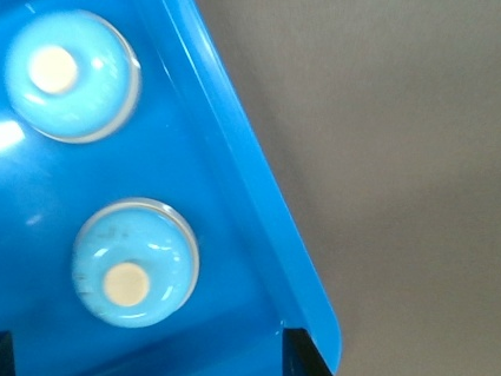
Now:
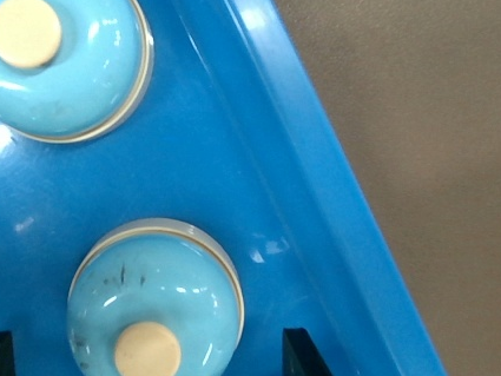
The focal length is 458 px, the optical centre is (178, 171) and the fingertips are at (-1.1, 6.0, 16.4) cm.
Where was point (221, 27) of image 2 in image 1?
[184, 64]
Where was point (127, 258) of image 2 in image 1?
[116, 222]
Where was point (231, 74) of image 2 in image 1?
[192, 96]
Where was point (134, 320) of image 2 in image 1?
[118, 262]
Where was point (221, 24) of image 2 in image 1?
[184, 62]
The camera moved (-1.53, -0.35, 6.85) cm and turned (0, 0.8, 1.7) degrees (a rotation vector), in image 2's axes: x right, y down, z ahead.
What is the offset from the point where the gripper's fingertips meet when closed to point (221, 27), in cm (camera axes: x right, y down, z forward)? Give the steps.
In image 1: (184, 64)
Lens distortion: small
Corrected for the turn = (184, 64) rotated by (0, -0.8, -1.7) degrees = (174, 64)
Parallax in x = 174 - 221 = -47 px
Pixels from centre = 174 - 178 = -4 px
Depth = (focal length * move right - pixels from centre * move ahead) / parallax = (458 * (-1.53) - (-4) * 6.85) / (-47) = (-700.74 - (-27.4)) / (-47) = -673.34 / (-47) = 14.3 cm
Right of the camera = (x - centre x) * depth / focal length = (221 - 178) * 14.3 / 458 = 1.3 cm
Down from the camera = (y - centre y) * depth / focal length = (27 - 171) * 14.3 / 458 = -4.5 cm
From the fingertips = (right, down, depth) - fingertips = (1.3, -4.5, 14.3) - (-1.1, 6.0, 16.4) = (2.4, -10.5, -2.1) cm
Between the fingers? no
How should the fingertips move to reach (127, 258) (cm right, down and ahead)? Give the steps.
In image 1: (116, 222)
Lens distortion: small
Corrected for the turn = (116, 222) rotated by (0, -0.8, -1.7) degrees = (111, 224)
Parallax in y = 224 - 258 = -34 px
Pixels from centre = 224 - 171 = 53 px
Depth = (focal length * move down - pixels from centre * move ahead) / parallax = (458 * (-0.35) - 53 * 6.85) / (-34) = (-160.3 - 363.05) / (-34) = -523.35 / (-34) = 15.4 cm
Right of the camera = (x - centre x) * depth / focal length = (127 - 178) * 15.4 / 458 = -1.7 cm
Down from the camera = (y - centre y) * depth / focal length = (258 - 171) * 15.4 / 458 = 2.9 cm
From the fingertips = (right, down, depth) - fingertips = (-1.7, 2.9, 15.4) - (-1.1, 6.0, 16.4) = (-0.6, -3.1, -1.0) cm
Between the fingers? no
